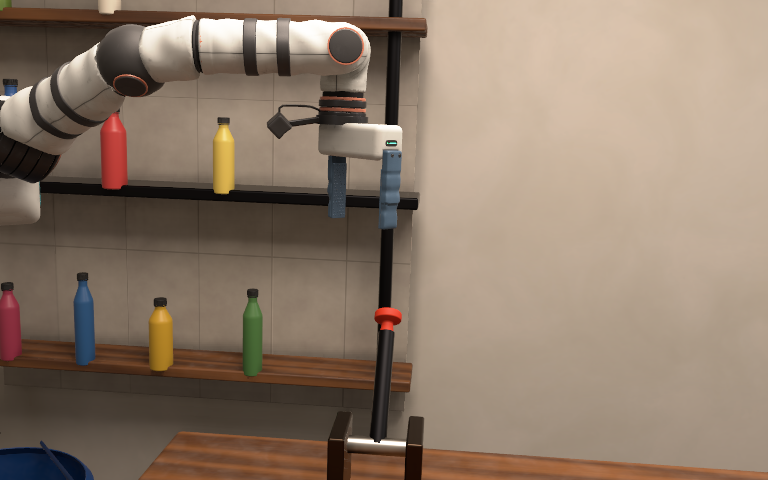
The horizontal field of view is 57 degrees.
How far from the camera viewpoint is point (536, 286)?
6.897ft

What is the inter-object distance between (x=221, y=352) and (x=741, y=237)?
5.048 ft

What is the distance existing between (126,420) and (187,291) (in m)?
0.508

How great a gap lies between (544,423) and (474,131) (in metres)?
0.907

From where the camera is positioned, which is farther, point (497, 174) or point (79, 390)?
point (79, 390)

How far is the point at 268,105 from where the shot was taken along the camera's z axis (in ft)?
6.618

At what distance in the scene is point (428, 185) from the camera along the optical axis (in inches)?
81.82

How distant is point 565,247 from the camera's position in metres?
2.076

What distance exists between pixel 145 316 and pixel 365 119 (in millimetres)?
1452

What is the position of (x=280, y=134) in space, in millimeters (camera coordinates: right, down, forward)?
(-133, -135, 914)

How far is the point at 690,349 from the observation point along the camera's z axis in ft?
6.879

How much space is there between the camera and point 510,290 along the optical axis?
211.1 cm

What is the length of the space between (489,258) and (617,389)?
1.814ft

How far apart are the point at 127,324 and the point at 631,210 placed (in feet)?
5.014

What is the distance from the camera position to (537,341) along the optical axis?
6.987 feet

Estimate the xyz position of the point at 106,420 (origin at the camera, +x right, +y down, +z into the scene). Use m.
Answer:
(-0.889, 0.578, 2.287)

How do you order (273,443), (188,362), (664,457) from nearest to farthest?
(273,443) < (188,362) < (664,457)

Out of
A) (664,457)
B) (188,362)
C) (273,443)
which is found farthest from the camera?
(664,457)

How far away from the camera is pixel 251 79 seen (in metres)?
2.009

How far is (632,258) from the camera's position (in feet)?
6.778

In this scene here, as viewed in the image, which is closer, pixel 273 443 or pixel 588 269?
pixel 273 443

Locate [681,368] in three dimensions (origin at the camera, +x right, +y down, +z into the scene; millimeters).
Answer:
(879, 379, 2108)

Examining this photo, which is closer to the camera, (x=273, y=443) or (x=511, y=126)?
(x=273, y=443)
